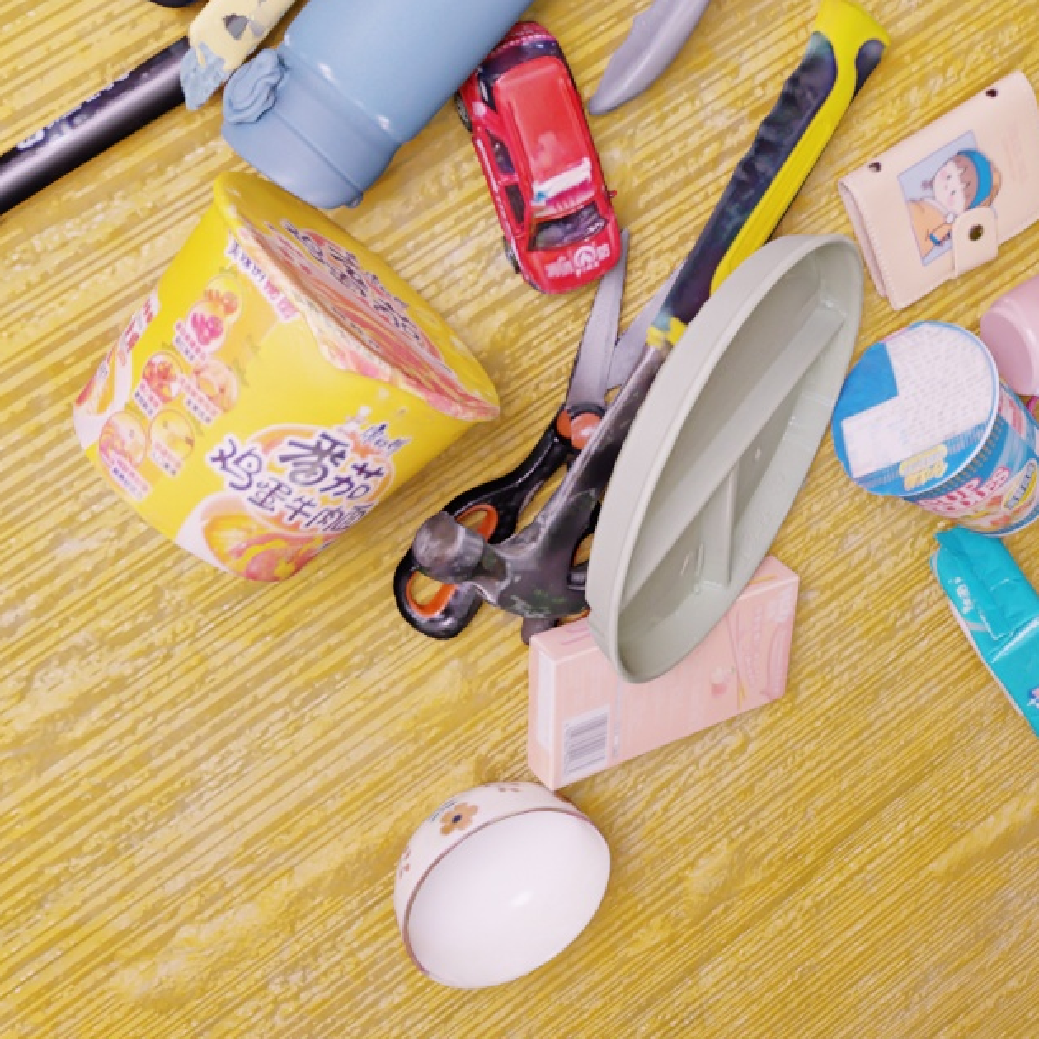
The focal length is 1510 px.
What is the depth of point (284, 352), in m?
0.538
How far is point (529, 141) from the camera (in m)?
0.630
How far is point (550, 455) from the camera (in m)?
0.719
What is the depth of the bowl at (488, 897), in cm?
79.6
